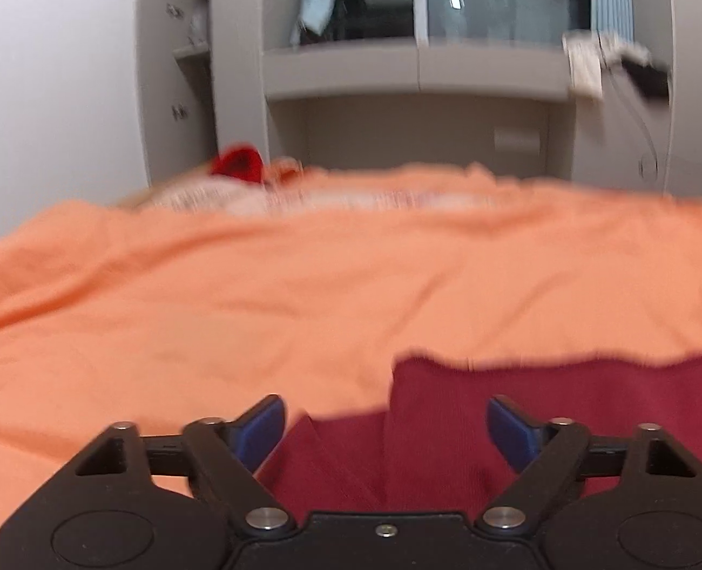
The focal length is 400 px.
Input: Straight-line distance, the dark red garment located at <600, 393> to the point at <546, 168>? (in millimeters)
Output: 2099 mm
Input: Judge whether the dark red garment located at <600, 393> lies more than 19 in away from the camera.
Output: No
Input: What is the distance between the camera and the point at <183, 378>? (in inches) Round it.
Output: 10 in
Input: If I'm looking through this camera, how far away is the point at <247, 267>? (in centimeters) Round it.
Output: 43 cm
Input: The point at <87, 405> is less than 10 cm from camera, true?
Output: No
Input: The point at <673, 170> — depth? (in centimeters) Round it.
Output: 134 cm
